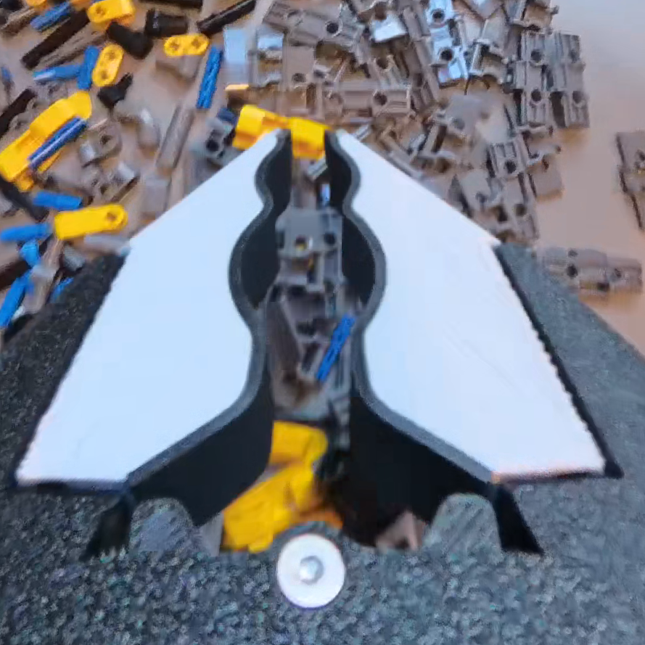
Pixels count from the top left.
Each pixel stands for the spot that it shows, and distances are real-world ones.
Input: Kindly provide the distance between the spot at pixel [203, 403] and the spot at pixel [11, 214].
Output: 161 mm
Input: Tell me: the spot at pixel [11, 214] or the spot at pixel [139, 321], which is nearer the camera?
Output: The spot at pixel [139, 321]
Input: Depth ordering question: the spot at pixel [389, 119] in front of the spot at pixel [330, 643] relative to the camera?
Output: No
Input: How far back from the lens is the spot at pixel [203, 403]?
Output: 74 mm
